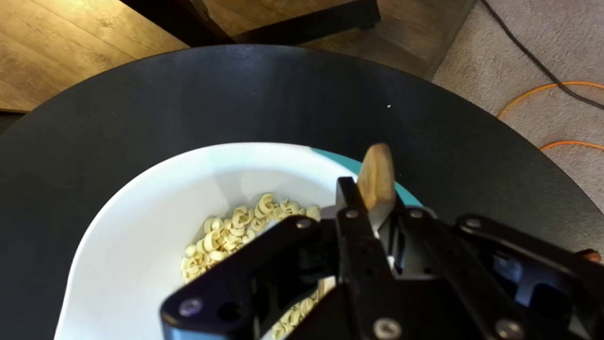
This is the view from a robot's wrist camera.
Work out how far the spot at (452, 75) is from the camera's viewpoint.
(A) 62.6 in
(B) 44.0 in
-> (B)
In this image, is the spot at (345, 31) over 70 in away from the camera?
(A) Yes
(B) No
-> (B)
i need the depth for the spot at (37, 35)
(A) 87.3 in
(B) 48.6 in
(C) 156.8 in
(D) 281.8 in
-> (B)
